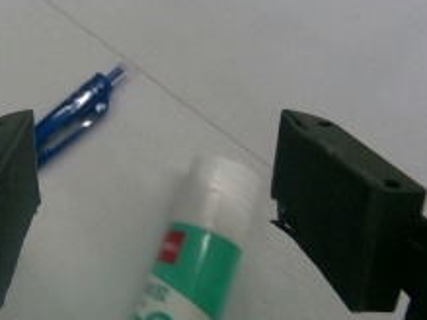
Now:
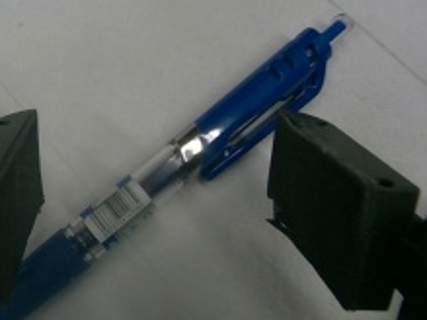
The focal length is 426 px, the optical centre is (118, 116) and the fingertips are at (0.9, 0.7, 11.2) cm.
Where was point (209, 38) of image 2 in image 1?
[44, 88]
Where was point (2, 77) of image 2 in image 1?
out of view
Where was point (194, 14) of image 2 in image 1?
[35, 74]
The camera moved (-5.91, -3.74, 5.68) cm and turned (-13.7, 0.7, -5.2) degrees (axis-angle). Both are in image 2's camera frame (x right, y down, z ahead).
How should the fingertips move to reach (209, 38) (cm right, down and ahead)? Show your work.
Same point in image 1: (44, 88)
Lens distortion: small
Corrected for the turn = (44, 88) rotated by (13.7, -0.7, 5.2) degrees = (43, -25)
Disparity in x = 43 - 209 = -166 px
Pixels from centre = 43 - 118 = -75 px
Depth = (focal length * move right - pixels from centre * move ahead) / disparity = (426 * (-5.91) - (-75) * 5.68) / (-166) = (-2517.66 - (-426)) / (-166) = -2091.66 / (-166) = 12.6 cm
Right of the camera = (x - centre x) * depth / focal length = (209 - 118) * 12.6 / 426 = 2.7 cm
Down from the camera = (y - centre y) * depth / focal length = (38 - 116) * 12.6 / 426 = -2.3 cm
From the fingertips = (right, down, depth) - fingertips = (2.7, -2.3, 12.6) - (0.9, 0.7, 11.2) = (1.8, -3.0, 1.4) cm
Would closing now pinch that exact spot? no
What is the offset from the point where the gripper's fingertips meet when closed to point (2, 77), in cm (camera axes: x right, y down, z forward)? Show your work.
Same point in image 1: out of view, so can't triangulate
Depth by eye ~ 12.5 cm
Right of the camera = (x - centre x) * depth / focal length = (2 - 118) * 12.5 / 426 = -3.4 cm
Down from the camera = (y - centre y) * depth / focal length = (77 - 116) * 12.5 / 426 = -1.1 cm
From the fingertips = (right, down, depth) - fingertips = (-3.4, -1.1, 12.5) - (0.9, 0.7, 11.2) = (-4.3, -1.8, 1.3) cm
Would closing now pinch that exact spot? no
